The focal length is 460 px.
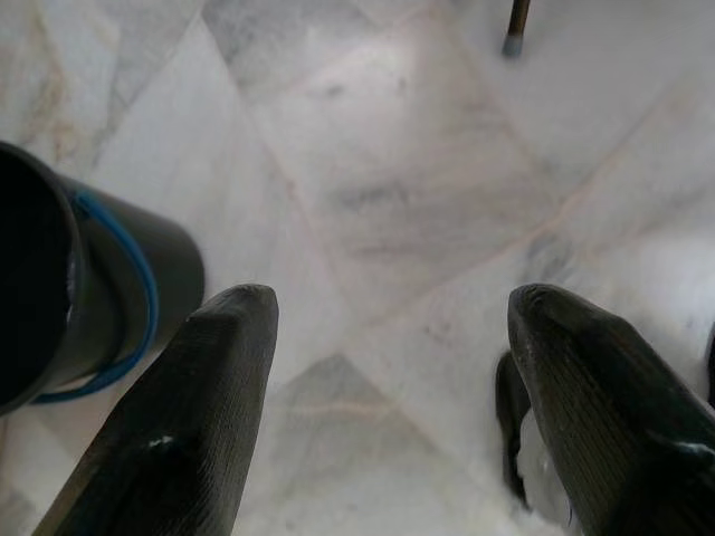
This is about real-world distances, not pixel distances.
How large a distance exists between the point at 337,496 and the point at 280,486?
9.1 cm

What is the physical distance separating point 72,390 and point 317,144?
1.563 ft

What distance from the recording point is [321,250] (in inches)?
27.01

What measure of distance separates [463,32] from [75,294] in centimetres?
61.0

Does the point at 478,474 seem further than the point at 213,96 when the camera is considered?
No

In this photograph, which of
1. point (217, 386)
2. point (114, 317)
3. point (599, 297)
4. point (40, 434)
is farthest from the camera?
point (40, 434)

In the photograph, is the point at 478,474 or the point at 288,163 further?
the point at 288,163

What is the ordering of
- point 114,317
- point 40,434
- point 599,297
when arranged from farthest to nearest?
point 40,434
point 599,297
point 114,317

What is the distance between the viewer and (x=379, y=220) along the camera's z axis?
2.197ft

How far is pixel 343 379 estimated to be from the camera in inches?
26.30

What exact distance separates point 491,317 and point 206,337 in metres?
0.596

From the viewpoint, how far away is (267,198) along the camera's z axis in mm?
711

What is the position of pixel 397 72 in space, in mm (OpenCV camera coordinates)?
(56, -291, 683)

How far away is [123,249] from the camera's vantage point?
0.510 m

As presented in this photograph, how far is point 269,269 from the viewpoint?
0.703 meters

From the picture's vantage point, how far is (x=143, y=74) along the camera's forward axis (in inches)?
30.72

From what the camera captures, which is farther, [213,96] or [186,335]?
[213,96]

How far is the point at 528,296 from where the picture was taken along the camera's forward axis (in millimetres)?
91

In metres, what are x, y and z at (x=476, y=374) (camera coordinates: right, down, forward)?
(0.162, 0.153, 0.626)

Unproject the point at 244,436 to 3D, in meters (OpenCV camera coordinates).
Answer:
(-0.019, 0.029, 0.075)

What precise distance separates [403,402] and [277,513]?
0.878ft

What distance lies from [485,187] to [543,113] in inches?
5.14

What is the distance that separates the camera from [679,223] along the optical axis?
0.598m
